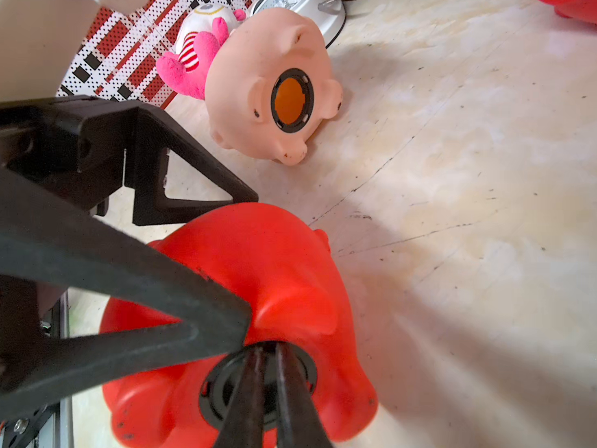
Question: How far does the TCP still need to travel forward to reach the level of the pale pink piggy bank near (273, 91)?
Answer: around 158mm

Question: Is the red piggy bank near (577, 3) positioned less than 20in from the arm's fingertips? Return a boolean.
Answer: true

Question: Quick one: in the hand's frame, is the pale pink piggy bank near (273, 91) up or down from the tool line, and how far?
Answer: up by 74mm

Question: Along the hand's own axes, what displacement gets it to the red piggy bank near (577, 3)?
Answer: right by 159mm / up by 117mm / forward by 110mm

